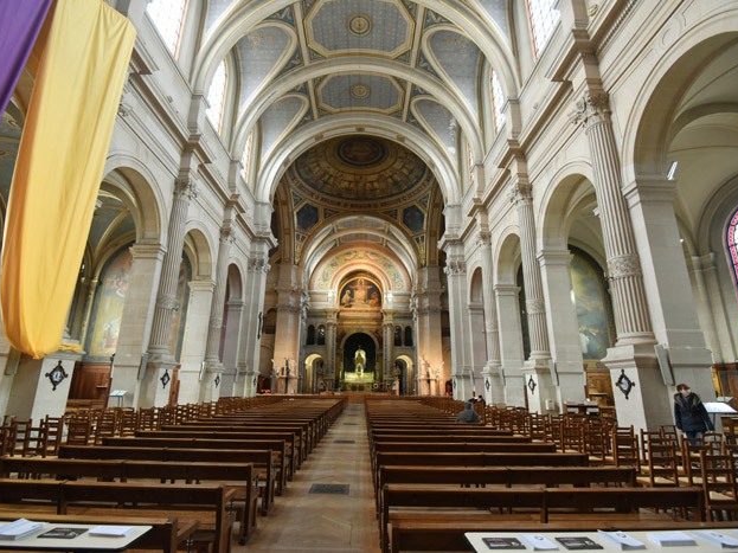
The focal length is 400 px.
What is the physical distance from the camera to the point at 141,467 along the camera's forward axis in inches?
106

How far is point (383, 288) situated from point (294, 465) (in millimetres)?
29177

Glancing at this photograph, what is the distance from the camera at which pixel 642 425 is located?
5837 millimetres

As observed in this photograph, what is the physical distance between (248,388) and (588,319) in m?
15.6

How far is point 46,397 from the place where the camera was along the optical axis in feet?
20.8

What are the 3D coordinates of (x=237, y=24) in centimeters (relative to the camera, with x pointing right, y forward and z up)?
(-387, 1184, 743)

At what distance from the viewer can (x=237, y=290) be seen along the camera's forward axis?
1713cm

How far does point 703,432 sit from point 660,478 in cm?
133

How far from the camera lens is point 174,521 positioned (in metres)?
1.60

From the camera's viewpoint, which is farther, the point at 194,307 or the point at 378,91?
the point at 378,91

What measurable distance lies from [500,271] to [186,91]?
10.8 metres

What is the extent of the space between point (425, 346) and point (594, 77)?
21261mm

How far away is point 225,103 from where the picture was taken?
14807mm

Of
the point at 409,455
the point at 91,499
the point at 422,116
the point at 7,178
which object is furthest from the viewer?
the point at 422,116

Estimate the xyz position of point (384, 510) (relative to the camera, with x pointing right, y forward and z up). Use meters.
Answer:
(0.08, 2.19, -1.28)

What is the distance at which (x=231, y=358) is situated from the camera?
16.1 m

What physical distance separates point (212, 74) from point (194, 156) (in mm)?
2726

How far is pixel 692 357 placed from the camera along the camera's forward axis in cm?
572

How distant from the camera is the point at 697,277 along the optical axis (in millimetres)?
14034

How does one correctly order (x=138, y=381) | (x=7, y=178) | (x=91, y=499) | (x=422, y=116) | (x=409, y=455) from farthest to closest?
(x=422, y=116)
(x=7, y=178)
(x=138, y=381)
(x=409, y=455)
(x=91, y=499)

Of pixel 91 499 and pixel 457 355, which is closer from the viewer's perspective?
pixel 91 499

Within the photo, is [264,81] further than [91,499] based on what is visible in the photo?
Yes

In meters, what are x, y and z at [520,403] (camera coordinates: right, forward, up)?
(4.34, 11.54, -3.63)
